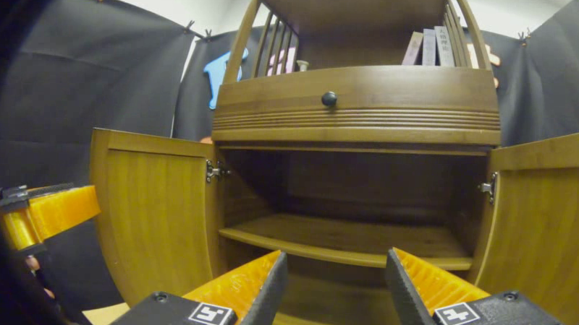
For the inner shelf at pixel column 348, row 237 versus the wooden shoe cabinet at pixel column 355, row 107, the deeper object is the inner shelf.
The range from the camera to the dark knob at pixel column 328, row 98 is thirty-five centimetres.
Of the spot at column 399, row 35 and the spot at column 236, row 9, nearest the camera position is the spot at column 399, row 35.
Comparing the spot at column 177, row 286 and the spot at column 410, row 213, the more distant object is the spot at column 410, row 213.
